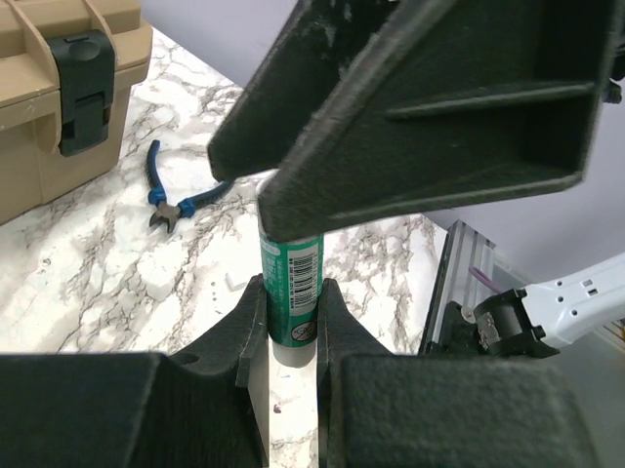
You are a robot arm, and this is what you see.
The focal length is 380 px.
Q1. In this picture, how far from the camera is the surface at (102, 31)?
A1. Approx. 11.9 inches.

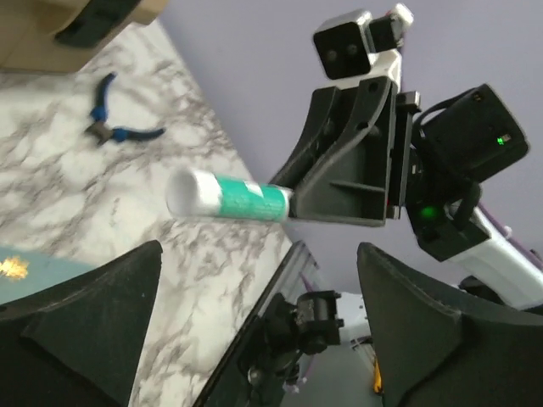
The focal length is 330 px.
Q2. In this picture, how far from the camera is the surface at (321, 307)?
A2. Approx. 20.7 inches.

